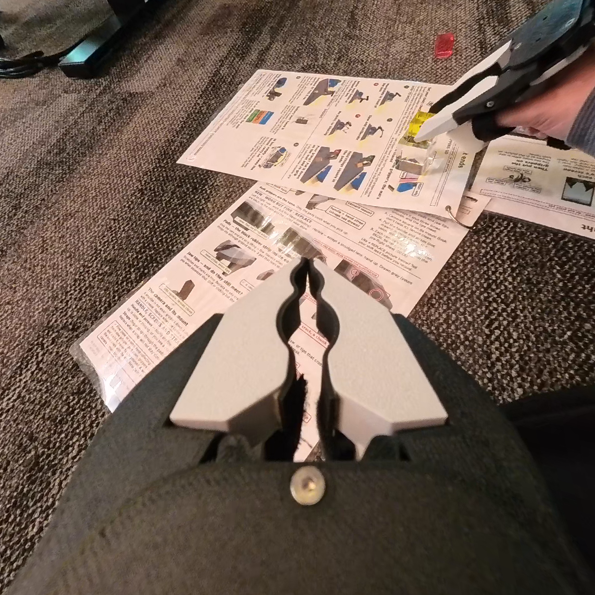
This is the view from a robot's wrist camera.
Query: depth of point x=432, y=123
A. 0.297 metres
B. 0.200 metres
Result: A.
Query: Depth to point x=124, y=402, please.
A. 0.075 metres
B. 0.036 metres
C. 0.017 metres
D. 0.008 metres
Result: A.
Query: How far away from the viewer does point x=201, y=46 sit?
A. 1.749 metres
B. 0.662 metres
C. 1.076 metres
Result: B.
